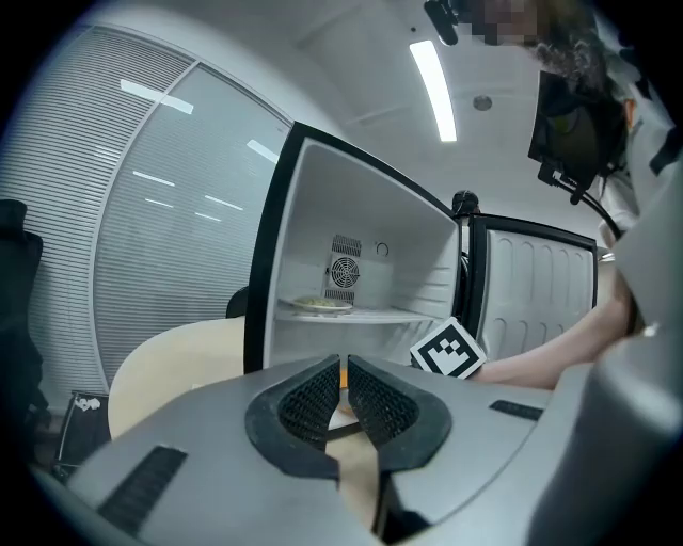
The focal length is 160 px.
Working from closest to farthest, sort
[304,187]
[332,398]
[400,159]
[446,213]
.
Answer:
[332,398] < [304,187] < [446,213] < [400,159]

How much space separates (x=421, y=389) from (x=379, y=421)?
3.5cm

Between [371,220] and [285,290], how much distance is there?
26.2cm

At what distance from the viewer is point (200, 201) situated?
752 mm

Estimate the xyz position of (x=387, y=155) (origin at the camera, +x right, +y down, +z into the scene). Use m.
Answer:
(0.832, -2.202, 2.533)

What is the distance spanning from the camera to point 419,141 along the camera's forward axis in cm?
206.3

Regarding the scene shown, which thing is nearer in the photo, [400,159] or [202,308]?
[202,308]

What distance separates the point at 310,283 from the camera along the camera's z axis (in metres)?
0.384

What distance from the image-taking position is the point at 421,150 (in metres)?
2.265

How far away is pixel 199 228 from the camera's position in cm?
78.0

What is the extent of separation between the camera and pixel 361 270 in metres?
0.448

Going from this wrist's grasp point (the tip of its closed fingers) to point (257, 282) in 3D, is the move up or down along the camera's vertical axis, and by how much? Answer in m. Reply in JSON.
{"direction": "up", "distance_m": 0.045}

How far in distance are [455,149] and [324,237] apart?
323.0 cm

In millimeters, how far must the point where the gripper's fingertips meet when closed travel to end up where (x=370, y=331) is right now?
383

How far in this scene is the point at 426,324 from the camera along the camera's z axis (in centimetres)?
36.8

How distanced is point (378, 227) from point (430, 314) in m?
0.259

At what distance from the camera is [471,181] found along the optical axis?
1.953 m

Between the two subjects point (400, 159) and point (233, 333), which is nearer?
point (233, 333)

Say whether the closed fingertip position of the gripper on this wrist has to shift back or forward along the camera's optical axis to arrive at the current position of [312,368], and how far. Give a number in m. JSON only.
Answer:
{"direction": "back", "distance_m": 0.026}

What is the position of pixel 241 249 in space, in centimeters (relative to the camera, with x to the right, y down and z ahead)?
(-71.1, -17.5, 101.9)

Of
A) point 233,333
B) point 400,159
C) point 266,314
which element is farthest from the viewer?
point 400,159

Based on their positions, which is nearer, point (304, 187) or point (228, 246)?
point (304, 187)

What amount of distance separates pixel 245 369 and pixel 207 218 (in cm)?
109.7

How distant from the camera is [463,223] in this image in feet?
1.045

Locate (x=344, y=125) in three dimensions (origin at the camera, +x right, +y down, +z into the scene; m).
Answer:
(0.017, -2.013, 1.722)

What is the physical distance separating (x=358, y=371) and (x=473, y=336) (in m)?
0.330

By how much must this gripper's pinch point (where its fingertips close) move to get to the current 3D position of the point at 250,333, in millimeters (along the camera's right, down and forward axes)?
(-105, 9, 39)
